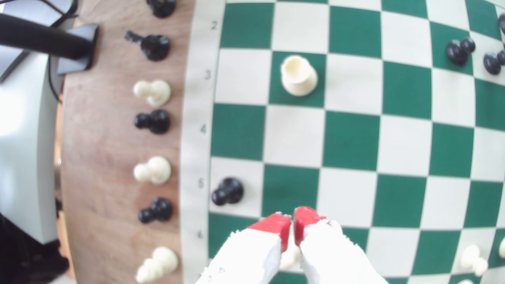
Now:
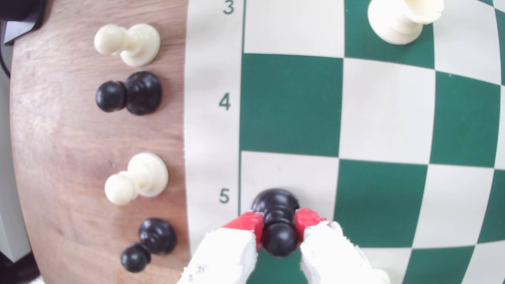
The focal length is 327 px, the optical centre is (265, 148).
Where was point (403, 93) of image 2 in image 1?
[303, 124]
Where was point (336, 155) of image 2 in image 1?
[262, 160]
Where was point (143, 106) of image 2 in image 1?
[159, 129]
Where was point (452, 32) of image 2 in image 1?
[341, 83]
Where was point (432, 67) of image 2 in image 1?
[323, 107]
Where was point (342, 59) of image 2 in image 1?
[266, 106]
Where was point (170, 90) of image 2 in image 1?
[174, 121]
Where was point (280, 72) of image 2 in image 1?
[232, 113]
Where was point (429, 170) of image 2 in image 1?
[321, 171]
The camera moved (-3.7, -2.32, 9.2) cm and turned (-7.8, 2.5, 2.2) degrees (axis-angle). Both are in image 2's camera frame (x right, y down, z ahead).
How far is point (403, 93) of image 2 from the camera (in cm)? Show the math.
Same point in image 1: (303, 124)
Lens distortion: too large to triangulate
Depth by eye ≈ 10.9 cm
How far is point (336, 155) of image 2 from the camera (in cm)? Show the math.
Same point in image 1: (262, 160)
Lens distortion: small
Without the rotation = (262, 160) rotated by (7.8, -2.5, -2.2) degrees = (247, 116)
Parallax in x = 247 - 336 = -89 px
Pixels from centre = 247 - 265 = -18 px
Depth = (focal length × move right - pixels from centre × move ahead) / parallax = (327 × (-3.7) - (-18) × 9.2) / (-89) = (-1209.9 - (-165.6)) / (-89) = -1044.3 / (-89) = 11.7 cm
